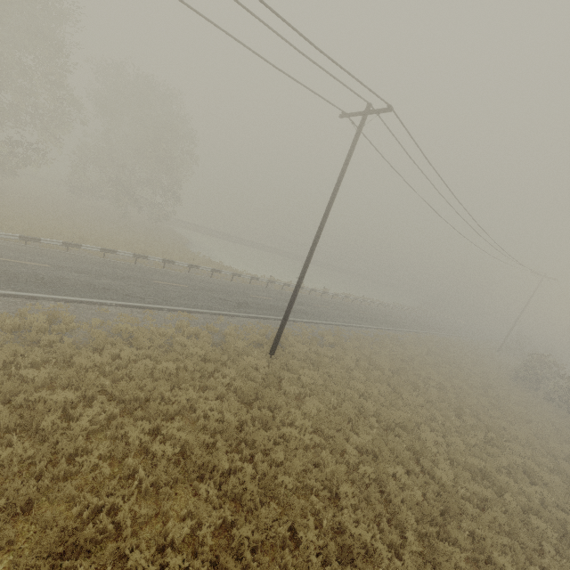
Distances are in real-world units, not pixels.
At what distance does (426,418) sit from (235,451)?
34.8 feet

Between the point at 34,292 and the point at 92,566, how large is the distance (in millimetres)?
11354

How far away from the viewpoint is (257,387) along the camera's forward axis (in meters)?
11.3

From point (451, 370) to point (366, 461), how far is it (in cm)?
1815

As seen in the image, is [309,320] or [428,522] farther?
[309,320]

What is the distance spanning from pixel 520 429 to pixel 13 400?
23.2m

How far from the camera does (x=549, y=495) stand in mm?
10797

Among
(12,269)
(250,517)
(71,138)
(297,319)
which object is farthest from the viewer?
(71,138)

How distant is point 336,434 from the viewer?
9969 mm

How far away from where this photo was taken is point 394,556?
277 inches

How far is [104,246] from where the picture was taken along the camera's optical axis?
71.5ft

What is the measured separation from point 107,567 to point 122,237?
27.1m

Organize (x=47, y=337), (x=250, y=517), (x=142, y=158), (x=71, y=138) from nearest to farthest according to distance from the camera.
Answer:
(x=250, y=517) → (x=47, y=337) → (x=142, y=158) → (x=71, y=138)

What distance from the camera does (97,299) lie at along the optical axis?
13.5 m

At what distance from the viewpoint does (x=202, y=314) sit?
54.0 feet

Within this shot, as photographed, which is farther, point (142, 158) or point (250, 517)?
point (142, 158)

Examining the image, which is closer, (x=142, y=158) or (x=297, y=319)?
(x=297, y=319)
